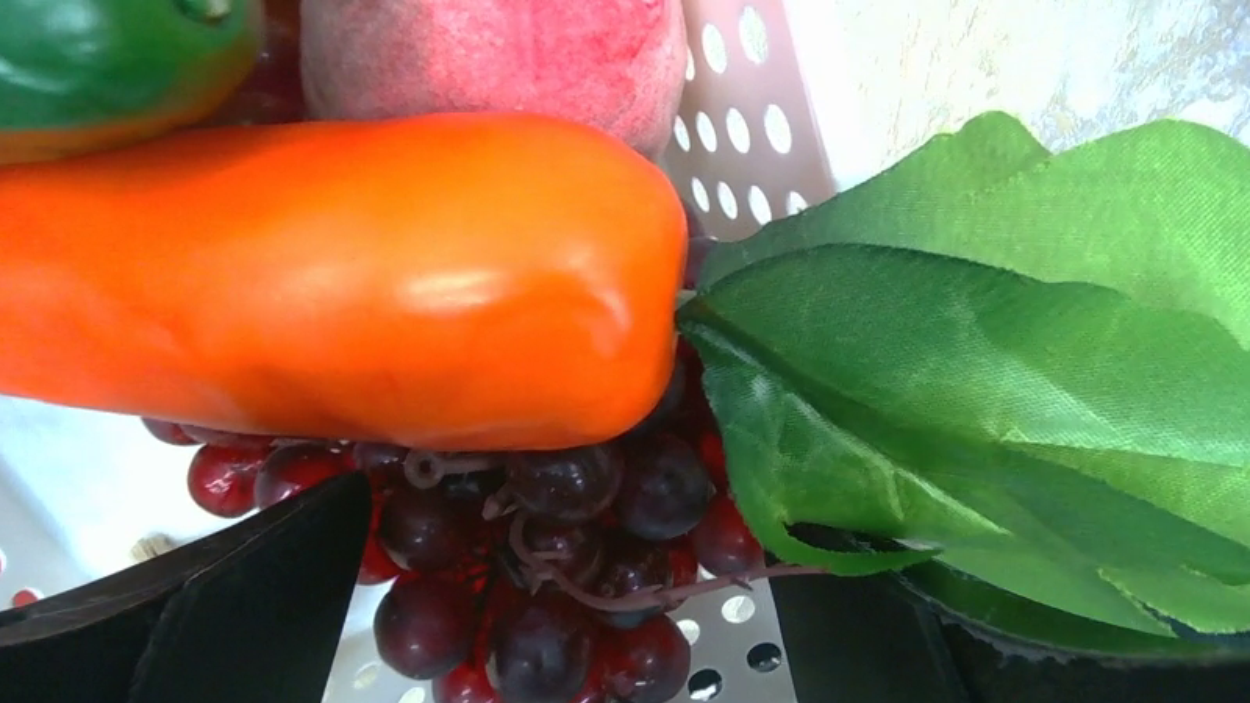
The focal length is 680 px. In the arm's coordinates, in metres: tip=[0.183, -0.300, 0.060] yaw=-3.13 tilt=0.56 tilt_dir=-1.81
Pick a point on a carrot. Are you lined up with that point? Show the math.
Carrot: at (316, 281)
Spot straight below the gripper: (563, 489)
Offset right in the picture ≈ -0.034 m
Offset up in the picture ≈ 0.054 m
Picture right, in the arm's axes = (cos(yaw), sin(yaw)) = (cos(-3.13), sin(-3.13)) = (-1.000, -0.012)
Picture up, in the arm's axes = (-sin(yaw), cos(yaw)) = (0.012, -1.000)
Move = offset right × picture right + offset up × picture up = -0.034 × (-1.000, -0.012) + 0.054 × (0.012, -1.000) = (0.035, -0.054) m
New position = tip + move = (0.183, -0.300) + (0.035, -0.054) = (0.218, -0.354) m
Length of the move = √(0.035² + (-0.054)²) = 0.064 m
Lined up (within 0.02 m)? 0.064 ≥ 0.02, so no
